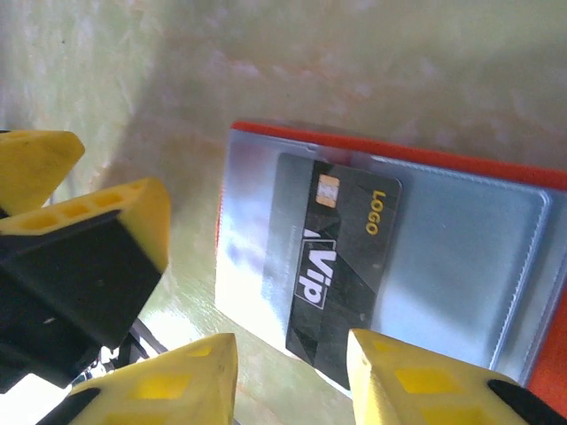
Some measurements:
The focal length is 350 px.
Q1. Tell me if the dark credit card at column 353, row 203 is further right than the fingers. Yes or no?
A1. yes

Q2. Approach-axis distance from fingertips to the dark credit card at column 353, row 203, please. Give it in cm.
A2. 4.7 centimetres more.

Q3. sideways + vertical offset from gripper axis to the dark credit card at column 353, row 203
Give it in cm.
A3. It's 2.3 centimetres to the right and 2.2 centimetres up.

